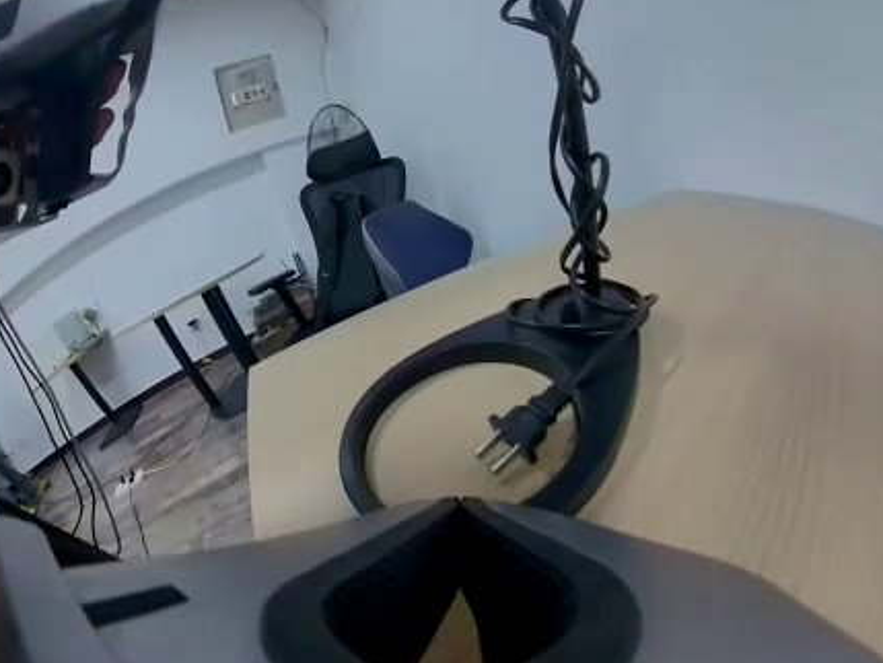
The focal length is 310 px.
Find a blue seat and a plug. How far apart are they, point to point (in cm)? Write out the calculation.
Blue seat: at (412, 243), depth ≈ 81.4 cm
Plug: at (527, 423), depth ≈ 13.7 cm
Difference in the image plane ≈ 36.5 cm
Depth difference = 81.4 - 13.7 = 67.7 cm
Distance = √(difference in the image plane² + depth difference²) = √(36.5² + 67.7²) = 76.9 cm
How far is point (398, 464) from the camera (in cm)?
15.4
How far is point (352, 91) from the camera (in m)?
1.817
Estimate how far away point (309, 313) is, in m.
2.301
